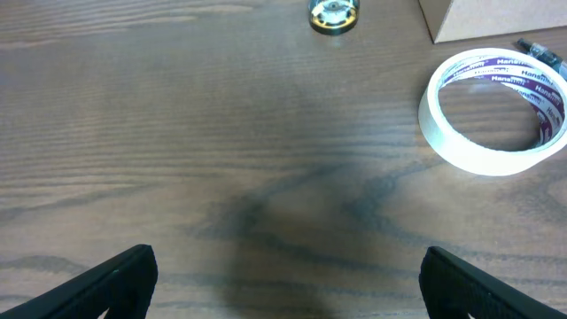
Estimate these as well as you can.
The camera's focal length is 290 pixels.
| forward distance from the jaw tips along the gripper's axis to the pen (metres) | 0.167 |
| lateral correction for the white tape roll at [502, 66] | right |
| fingertip plane to the white tape roll (metres) | 0.146 |
| TCP correction for the pen (metres; positive means left and down) | (-0.195, -0.053) |
| vertical error from the gripper axis to the white tape roll, wrist view (metres; positive means down) | -0.042 |
